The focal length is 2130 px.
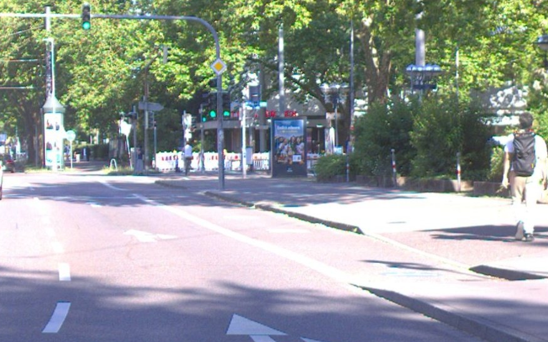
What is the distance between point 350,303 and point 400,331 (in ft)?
8.84

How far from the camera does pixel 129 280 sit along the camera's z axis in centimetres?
2122

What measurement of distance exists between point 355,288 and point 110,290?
96.2 inches

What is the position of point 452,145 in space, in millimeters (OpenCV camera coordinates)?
(4772, -670, 57055)

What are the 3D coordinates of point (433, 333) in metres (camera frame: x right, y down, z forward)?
(1.21, 1.22, 16.19)

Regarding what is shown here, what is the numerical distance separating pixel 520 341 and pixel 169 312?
3.26 m

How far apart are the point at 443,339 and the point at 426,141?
157ft

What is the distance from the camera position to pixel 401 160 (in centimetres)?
6319

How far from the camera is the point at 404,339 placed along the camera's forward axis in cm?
1567

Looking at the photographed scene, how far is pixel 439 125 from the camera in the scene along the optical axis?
57444mm

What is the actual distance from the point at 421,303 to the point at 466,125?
3773cm

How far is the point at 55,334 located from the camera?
50.9ft

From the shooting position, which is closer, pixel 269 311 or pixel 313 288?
pixel 269 311

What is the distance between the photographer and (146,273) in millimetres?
22346

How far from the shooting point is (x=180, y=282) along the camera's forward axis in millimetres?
20717

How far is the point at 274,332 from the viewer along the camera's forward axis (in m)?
15.9

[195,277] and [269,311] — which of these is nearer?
[269,311]

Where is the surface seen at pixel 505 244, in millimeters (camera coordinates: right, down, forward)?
(3011, 943, 27726)

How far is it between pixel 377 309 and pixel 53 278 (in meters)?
4.16

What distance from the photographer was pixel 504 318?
54.2 ft
